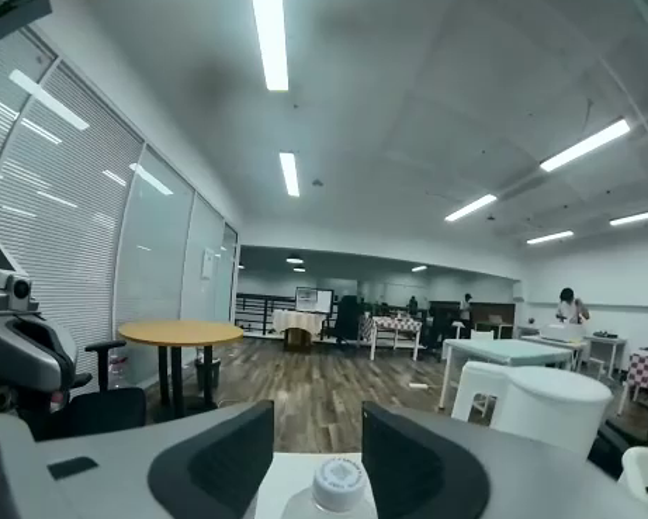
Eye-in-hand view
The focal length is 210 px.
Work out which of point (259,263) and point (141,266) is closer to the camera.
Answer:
Point (141,266) is the nearer one.
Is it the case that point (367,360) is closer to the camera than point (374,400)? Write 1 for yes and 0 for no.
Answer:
0
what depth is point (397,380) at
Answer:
Approximately 2.61 m.
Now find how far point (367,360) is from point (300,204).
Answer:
It's about 3.64 m.
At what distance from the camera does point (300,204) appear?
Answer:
I'd say 4.92 m.
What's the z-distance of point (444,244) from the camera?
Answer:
Depth: 4.98 m.
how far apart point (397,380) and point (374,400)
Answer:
Roughly 0.79 m in a straight line.
